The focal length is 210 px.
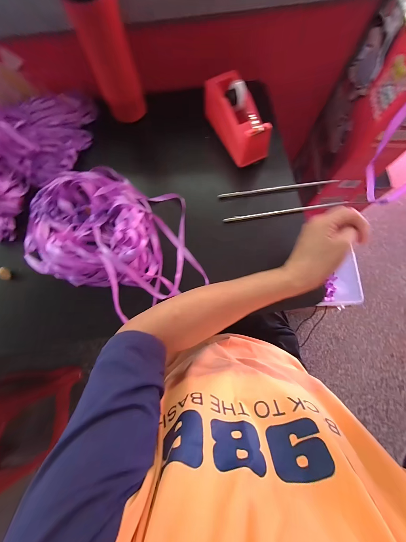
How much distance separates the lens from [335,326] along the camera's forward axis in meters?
1.080

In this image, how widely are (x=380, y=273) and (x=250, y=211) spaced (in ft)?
3.802

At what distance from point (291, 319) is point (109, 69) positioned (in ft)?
3.721

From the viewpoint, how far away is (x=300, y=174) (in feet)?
2.381

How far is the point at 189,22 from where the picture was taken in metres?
0.391

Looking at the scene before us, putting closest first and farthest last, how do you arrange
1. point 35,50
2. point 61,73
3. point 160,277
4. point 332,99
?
point 160,277 < point 35,50 < point 61,73 < point 332,99

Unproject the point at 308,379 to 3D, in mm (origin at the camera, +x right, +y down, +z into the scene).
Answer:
(177, 183, 351)

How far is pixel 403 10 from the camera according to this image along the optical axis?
1.115 feet

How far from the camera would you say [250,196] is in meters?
0.379

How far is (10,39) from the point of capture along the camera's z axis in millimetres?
365

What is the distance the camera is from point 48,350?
3.497ft

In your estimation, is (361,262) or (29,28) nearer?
(29,28)

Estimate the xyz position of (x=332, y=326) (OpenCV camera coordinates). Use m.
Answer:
(0.665, 0.284, 1.067)

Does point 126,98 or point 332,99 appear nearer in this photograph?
point 126,98

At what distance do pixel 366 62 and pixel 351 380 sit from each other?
119.5cm

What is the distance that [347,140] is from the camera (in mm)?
476

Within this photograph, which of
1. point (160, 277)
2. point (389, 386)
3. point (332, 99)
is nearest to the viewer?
point (160, 277)

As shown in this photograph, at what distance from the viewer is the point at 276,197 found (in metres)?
0.373

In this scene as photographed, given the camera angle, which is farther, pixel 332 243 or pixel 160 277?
pixel 160 277

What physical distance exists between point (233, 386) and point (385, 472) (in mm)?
157

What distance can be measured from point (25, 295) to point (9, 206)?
2.304 feet

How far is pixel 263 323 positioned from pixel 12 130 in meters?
0.611

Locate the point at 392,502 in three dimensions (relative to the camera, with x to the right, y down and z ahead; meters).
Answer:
(0.154, 0.188, 0.170)
